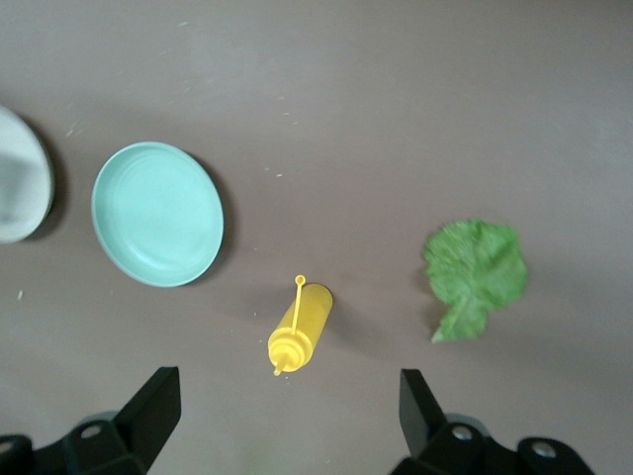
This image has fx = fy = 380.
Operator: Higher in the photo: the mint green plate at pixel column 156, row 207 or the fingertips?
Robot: the mint green plate at pixel column 156, row 207
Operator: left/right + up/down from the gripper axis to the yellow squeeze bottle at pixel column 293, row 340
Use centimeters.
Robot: 1.3 cm to the left; 6.7 cm down
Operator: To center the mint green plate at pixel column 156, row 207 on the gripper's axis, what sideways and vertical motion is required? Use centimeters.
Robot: 21.5 cm to the left; 6.1 cm up
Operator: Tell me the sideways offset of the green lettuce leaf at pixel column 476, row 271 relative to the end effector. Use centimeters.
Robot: 20.4 cm to the right
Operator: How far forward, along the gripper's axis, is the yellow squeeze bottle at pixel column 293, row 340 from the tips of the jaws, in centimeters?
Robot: approximately 21.2 cm
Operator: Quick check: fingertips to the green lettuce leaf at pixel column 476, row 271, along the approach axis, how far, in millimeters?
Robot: approximately 298 mm
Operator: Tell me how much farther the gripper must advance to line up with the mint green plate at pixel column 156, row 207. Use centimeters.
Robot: approximately 38.8 cm
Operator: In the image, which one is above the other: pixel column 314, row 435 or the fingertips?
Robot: the fingertips
